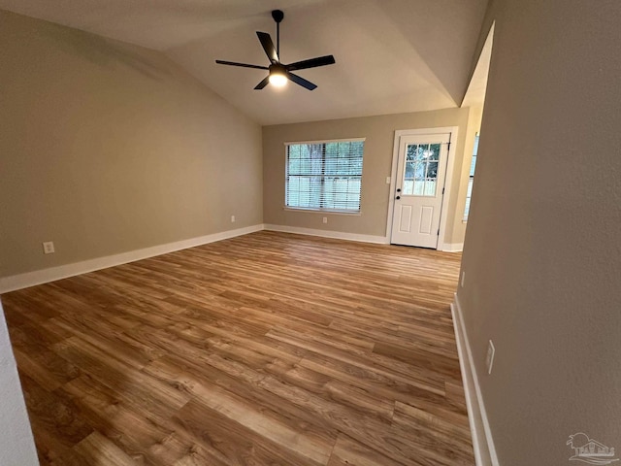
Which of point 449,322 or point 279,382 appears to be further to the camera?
point 449,322

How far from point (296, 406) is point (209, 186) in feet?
13.3

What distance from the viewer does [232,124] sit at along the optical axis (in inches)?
190

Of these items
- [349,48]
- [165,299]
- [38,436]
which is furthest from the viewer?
[349,48]

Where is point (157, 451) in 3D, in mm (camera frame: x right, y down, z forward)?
(-635, 909, 1056)

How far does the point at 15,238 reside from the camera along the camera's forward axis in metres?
2.54

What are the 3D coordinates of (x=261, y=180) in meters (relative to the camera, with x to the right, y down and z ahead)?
(-1.11, -1.20, 5.75)

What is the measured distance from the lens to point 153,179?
3.68 meters

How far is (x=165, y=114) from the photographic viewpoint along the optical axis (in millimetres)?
3707

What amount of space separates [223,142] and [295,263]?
277 centimetres

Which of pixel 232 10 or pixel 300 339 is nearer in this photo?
pixel 300 339

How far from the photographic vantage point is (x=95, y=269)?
3141mm

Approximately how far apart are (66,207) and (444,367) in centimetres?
397

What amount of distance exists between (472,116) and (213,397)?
479 centimetres

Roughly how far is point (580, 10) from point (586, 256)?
0.65 meters

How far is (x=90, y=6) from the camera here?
2418mm

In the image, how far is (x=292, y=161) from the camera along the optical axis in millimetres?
5492

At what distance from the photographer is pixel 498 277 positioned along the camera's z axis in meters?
1.13

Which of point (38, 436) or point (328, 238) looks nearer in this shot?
point (38, 436)

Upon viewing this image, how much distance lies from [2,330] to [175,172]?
151 inches

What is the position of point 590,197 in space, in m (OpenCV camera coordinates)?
(0.61, -0.08, 0.56)

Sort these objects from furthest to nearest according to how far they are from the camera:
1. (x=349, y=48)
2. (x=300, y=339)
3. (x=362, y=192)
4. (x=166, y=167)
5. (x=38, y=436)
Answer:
(x=362, y=192) > (x=166, y=167) > (x=349, y=48) > (x=300, y=339) > (x=38, y=436)

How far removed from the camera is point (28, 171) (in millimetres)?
2566
